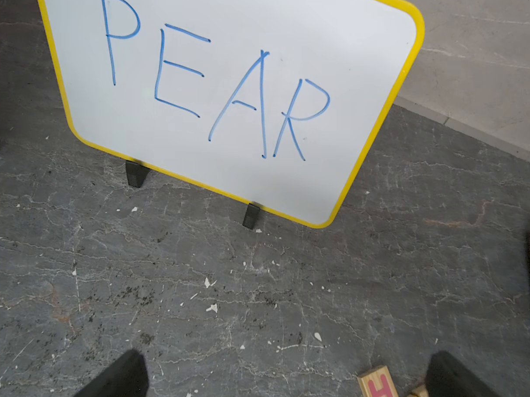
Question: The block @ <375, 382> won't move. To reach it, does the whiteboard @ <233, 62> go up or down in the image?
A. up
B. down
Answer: B

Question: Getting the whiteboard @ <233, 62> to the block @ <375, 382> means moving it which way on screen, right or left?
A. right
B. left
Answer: A

